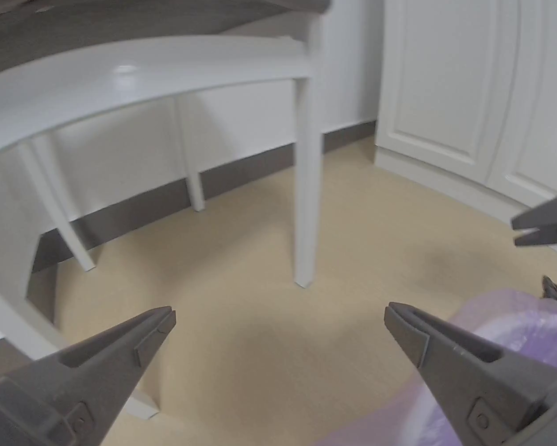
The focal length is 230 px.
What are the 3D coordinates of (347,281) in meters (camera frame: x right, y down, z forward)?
(0.133, 0.115, 0.434)

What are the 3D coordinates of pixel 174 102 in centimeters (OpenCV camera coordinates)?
(-23.8, -27.0, 44.6)

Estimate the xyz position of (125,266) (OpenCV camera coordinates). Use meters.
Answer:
(-0.347, 0.107, 0.461)

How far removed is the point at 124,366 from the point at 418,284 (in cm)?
48.8

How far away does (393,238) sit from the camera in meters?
0.519

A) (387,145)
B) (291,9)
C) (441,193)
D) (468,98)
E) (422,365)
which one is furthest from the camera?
(387,145)

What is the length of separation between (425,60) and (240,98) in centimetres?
56.4

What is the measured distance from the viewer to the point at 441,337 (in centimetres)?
6.0

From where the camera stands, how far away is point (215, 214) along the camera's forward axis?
61.4 cm

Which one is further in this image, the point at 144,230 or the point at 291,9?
the point at 144,230

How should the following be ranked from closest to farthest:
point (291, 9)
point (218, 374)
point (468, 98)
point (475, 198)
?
point (291, 9), point (218, 374), point (468, 98), point (475, 198)

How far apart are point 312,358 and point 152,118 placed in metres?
0.587

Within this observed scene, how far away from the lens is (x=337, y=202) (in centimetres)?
64.9

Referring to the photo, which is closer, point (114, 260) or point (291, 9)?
point (291, 9)

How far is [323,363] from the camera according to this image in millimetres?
316

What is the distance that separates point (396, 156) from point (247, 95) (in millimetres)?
554

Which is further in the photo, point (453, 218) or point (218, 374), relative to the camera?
point (453, 218)

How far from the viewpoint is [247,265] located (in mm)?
476

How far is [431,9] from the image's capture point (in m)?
0.392

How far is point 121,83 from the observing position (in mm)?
99

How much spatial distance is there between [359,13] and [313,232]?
37.44 inches

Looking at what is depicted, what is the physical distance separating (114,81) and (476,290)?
61.7 cm

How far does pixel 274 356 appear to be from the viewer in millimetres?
327
